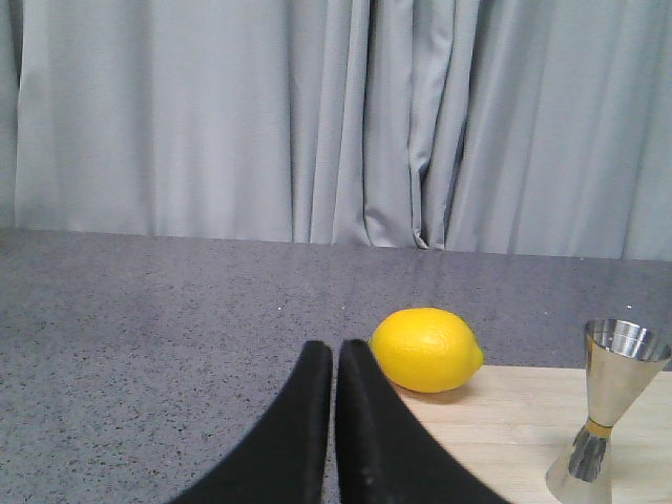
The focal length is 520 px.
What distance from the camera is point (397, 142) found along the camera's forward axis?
0.701m

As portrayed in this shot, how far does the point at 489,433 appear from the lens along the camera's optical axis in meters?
0.389

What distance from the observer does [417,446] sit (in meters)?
0.074

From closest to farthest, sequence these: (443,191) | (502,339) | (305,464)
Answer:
(305,464) → (502,339) → (443,191)

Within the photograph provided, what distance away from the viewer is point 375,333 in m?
0.429

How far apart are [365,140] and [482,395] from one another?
1.315ft

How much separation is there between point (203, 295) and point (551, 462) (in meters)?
0.379

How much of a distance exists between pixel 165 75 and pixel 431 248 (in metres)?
0.442

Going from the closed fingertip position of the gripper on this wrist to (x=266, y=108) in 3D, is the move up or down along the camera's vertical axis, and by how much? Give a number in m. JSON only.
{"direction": "up", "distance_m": 0.194}

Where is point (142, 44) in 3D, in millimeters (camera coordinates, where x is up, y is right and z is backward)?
(234, -244, -656)

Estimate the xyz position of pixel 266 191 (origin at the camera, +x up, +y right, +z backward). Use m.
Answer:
(0.055, -0.099, -0.723)

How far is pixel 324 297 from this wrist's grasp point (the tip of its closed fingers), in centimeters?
48.9

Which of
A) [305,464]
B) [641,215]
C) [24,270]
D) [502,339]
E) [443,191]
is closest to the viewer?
[305,464]

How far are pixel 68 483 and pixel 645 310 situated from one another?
0.647 meters

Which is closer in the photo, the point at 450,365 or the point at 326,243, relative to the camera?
the point at 450,365

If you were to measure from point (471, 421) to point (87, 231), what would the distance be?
0.568m

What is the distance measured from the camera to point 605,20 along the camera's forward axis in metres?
0.701

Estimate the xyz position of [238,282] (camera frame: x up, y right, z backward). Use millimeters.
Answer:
(-62, -117, -618)

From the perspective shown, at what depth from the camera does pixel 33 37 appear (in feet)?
2.048

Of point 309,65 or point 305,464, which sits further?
point 309,65

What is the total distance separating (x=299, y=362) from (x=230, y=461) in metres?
0.033

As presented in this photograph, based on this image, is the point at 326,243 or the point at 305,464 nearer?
the point at 305,464

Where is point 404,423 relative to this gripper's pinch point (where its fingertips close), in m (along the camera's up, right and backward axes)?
(0.003, 0.011, 0.036)

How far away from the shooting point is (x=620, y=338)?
0.322m

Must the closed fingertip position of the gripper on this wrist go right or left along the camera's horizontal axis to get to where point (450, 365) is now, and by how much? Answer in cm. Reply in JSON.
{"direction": "right", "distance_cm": 8.7}

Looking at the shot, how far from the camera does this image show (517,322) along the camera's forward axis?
0.591 metres

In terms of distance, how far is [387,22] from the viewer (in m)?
0.651
